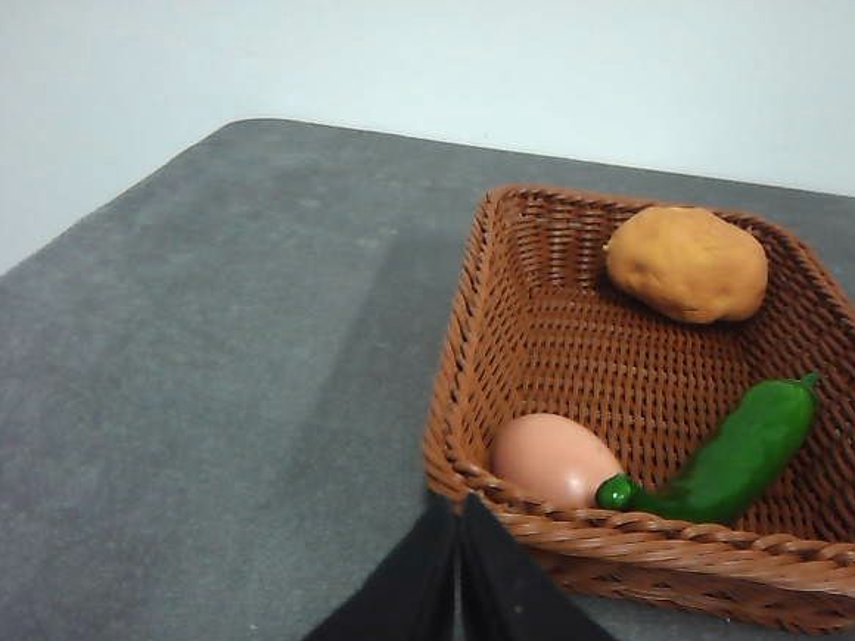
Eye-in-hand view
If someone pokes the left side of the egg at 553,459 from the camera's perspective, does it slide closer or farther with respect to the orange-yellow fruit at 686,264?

Closer.

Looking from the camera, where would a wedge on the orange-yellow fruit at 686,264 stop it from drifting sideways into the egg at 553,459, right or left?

Left.

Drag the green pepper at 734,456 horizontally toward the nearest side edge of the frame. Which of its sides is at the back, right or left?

Left.

